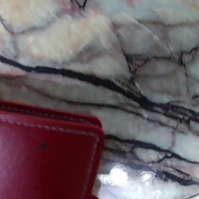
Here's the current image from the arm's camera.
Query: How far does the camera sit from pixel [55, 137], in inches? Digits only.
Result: 4.1
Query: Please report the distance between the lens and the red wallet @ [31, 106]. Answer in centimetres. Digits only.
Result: 11.9
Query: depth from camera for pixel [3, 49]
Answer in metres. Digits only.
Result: 0.118
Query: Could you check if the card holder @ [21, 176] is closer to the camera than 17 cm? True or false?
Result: true
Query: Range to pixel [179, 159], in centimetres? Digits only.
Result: 13.6
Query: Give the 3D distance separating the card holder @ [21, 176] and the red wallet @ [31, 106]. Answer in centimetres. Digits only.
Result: 3.2
